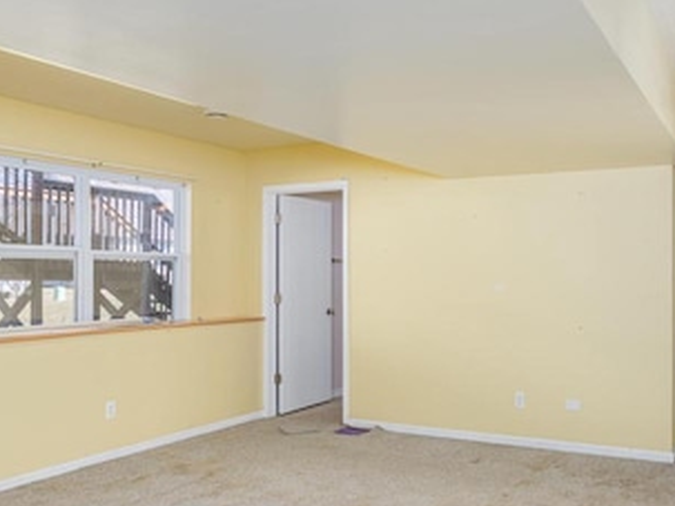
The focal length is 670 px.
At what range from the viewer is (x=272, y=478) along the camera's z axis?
14.0ft

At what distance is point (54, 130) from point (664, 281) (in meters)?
4.16

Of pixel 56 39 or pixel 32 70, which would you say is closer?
pixel 56 39

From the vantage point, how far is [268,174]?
6.12 m

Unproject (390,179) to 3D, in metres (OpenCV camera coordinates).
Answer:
(0.46, -0.59, 5.41)

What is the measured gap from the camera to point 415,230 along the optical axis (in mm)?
5275

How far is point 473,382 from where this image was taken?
4.97 metres

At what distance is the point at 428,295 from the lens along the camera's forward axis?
5205 mm

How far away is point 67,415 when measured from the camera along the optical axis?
462cm

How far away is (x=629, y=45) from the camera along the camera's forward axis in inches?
91.7

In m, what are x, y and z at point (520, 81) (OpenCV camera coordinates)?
(0.72, -0.67, 2.54)

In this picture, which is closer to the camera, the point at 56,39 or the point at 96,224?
the point at 56,39

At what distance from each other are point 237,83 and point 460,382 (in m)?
3.09

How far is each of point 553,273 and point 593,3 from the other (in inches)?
118

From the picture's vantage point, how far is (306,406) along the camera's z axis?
251 inches

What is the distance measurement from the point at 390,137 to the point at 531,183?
61.5 inches

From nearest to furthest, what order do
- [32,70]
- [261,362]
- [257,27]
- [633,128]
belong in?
[257,27] → [633,128] → [32,70] → [261,362]

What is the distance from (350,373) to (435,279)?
1.10 meters

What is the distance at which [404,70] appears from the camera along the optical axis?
2479 mm

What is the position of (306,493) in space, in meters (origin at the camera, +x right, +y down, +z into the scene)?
(-0.16, 1.38, 3.92)

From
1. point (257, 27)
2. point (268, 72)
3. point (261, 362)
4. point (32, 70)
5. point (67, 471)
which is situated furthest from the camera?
point (261, 362)

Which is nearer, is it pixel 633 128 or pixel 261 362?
pixel 633 128

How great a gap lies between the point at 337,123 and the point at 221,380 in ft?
9.95
